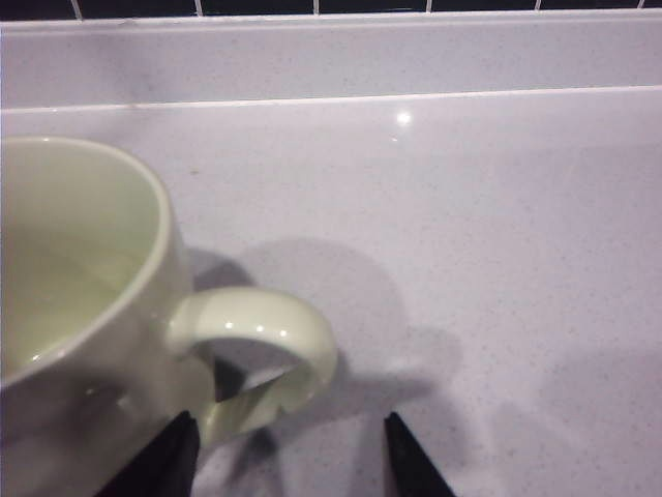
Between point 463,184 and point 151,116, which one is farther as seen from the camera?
point 151,116

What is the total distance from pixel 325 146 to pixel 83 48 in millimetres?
171

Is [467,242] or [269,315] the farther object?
[467,242]

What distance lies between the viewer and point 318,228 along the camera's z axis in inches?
9.77

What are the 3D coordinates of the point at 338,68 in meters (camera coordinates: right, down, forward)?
(0.001, -0.126, 0.333)

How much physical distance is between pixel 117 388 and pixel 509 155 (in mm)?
270

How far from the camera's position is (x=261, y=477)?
0.156m

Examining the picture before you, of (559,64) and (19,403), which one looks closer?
(19,403)

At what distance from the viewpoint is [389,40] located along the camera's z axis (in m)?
0.324

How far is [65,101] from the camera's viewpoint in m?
0.331

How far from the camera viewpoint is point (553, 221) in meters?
0.255

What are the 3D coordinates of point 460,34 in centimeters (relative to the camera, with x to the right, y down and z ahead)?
(8.5, -14.6, 32.6)

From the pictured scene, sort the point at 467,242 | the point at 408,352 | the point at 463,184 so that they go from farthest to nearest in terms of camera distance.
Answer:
the point at 463,184
the point at 467,242
the point at 408,352

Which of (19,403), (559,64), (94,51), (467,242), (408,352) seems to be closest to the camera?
(19,403)

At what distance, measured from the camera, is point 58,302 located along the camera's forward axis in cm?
17.6

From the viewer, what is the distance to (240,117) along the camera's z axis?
1.085ft

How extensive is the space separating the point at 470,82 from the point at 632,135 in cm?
11.6

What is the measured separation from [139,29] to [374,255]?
219 millimetres

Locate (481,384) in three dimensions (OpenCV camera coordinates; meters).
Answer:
(0.056, 0.053, 0.182)

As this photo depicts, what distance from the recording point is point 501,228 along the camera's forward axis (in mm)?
250

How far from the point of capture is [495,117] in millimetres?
338

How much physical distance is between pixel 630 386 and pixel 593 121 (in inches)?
8.65

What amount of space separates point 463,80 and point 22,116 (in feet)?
1.028
